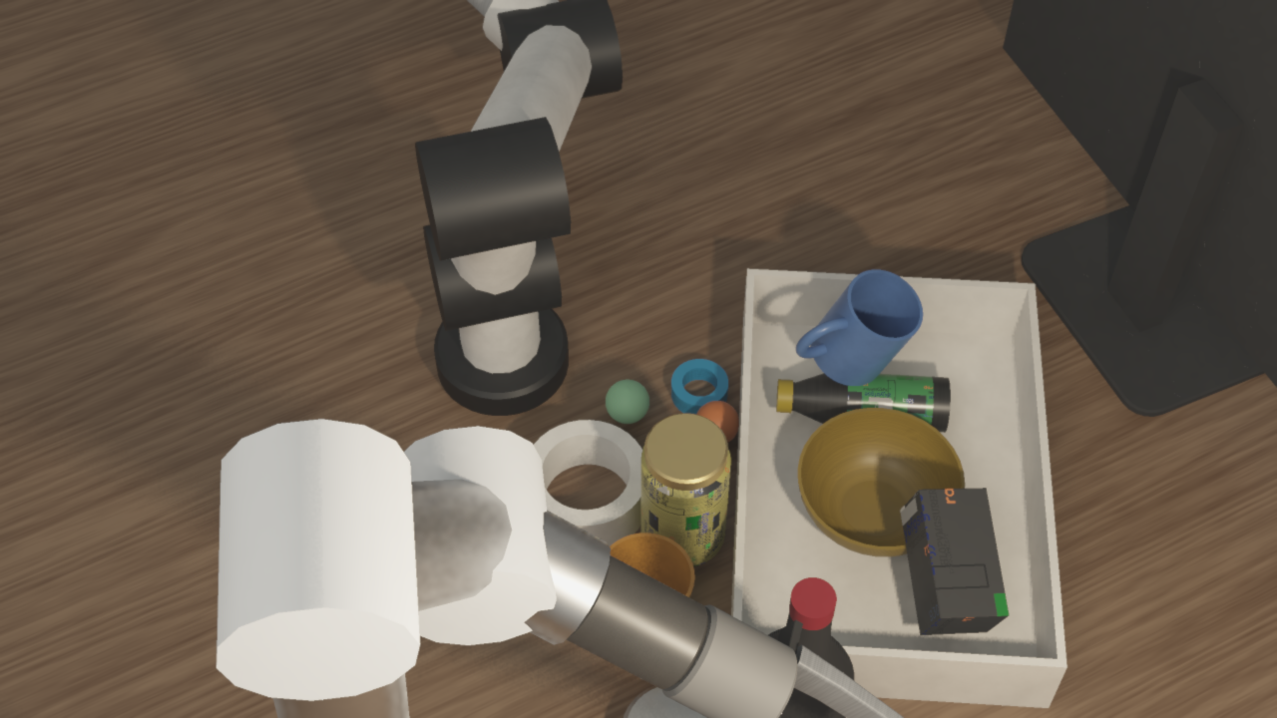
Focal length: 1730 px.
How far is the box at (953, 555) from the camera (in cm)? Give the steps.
Real span: about 11.5 cm
Endpoints: (943, 489), (965, 633)
Span in the image = sqrt((965 - 943)^2 + (633 - 489)^2) = 146 px
Depth = focal length * real span / span in the image = 1730 * 11.5 / 146 = 136.3 cm
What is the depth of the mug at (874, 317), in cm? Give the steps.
Real span: about 10.5 cm
Endpoints: (825, 372), (906, 282)
Span in the image = sqrt((906 - 825)^2 + (372 - 282)^2) = 121 px
Depth = focal length * real span / span in the image = 1730 * 10.5 / 121 = 150.1 cm
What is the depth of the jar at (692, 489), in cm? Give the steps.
Real span: about 7.0 cm
Endpoints: (640, 485), (727, 492)
Span in the image = sqrt((727 - 640)^2 + (492 - 485)^2) = 87 px
Depth = focal length * real span / span in the image = 1730 * 7.0 / 87 = 139.2 cm
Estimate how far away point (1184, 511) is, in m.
1.509
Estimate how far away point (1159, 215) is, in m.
1.512
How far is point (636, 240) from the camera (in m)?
1.689
